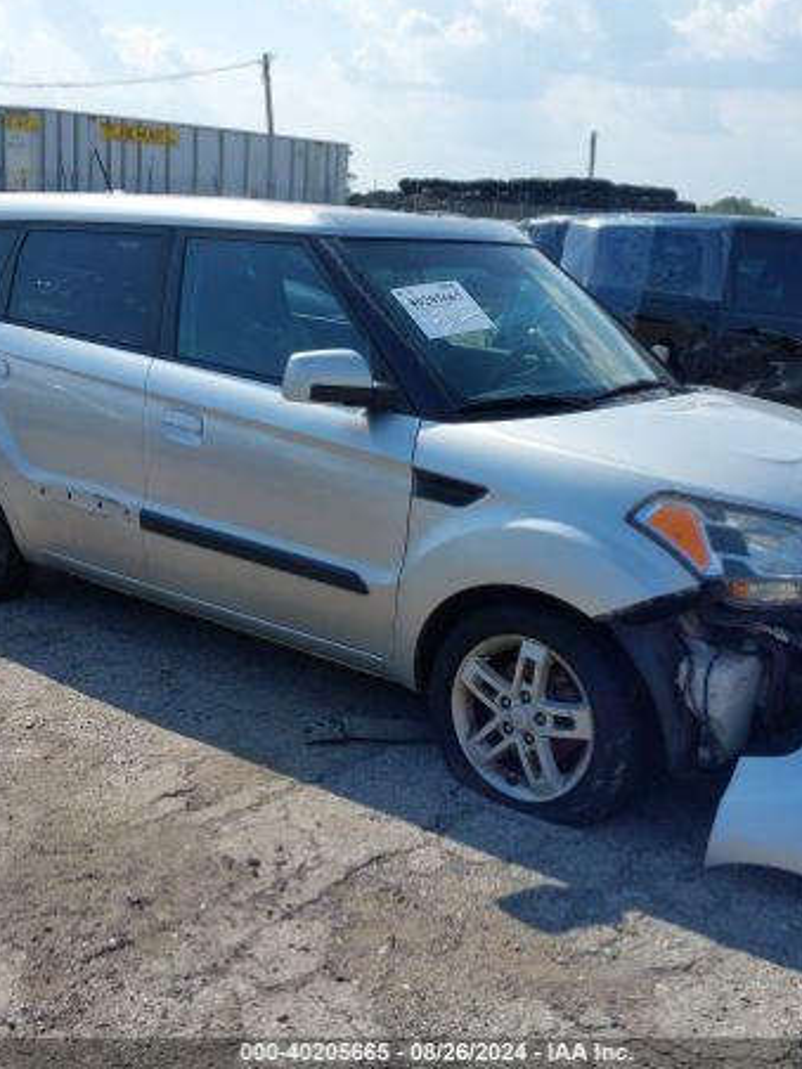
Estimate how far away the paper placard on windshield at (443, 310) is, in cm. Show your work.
Opposite edges: (391, 290), (495, 329)
Real size ≈ 36.0 cm
Size in pixels = sqrt((495 - 391)^2 + (329 - 290)^2) = 111 px
Focal length ≈ 1320 px
Distance = focal length * real size / size in pixels = 1320 * 36.0 / 111 = 428.1 cm
